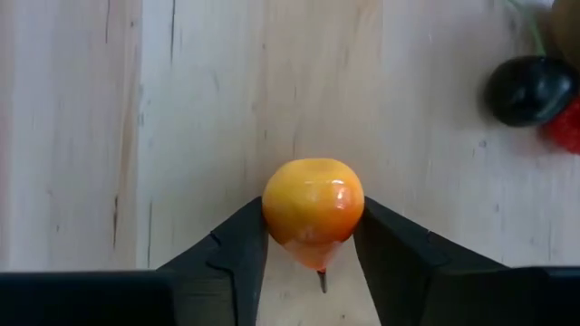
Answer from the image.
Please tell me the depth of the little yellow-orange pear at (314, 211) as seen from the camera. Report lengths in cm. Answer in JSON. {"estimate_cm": 8}
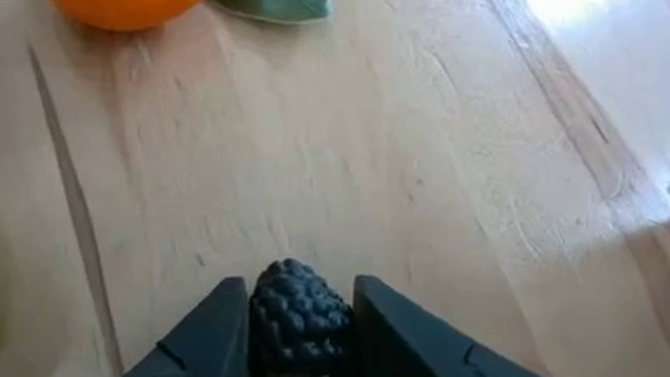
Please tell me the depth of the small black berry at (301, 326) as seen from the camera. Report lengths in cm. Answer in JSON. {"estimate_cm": 9}
